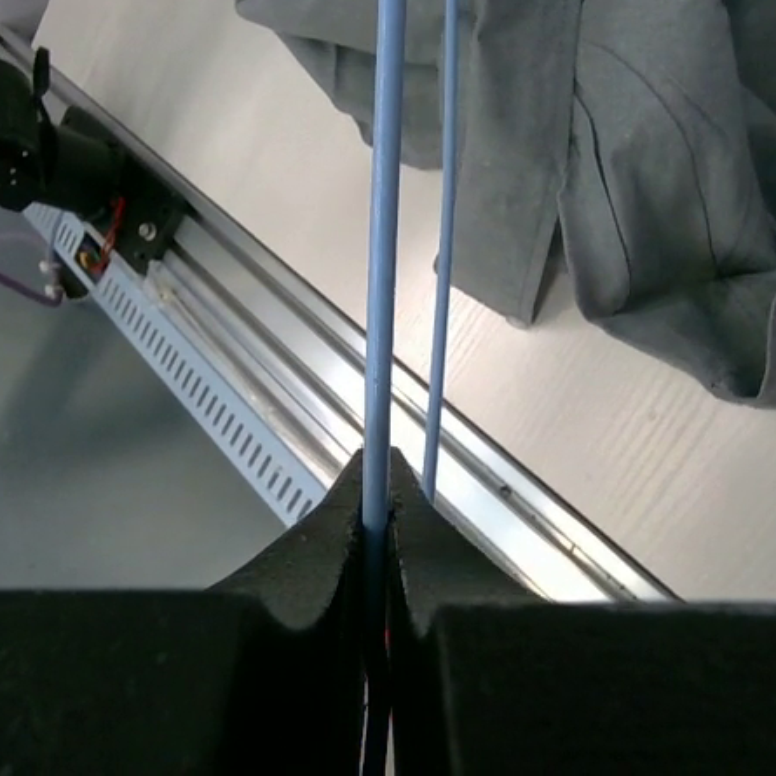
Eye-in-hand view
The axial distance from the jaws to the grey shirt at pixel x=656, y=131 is 142 mm.
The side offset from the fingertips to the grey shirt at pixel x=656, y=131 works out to 99 mm to the right.
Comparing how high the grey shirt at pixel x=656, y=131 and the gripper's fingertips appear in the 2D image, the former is higher.
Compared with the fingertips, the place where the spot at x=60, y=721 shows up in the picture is lower.
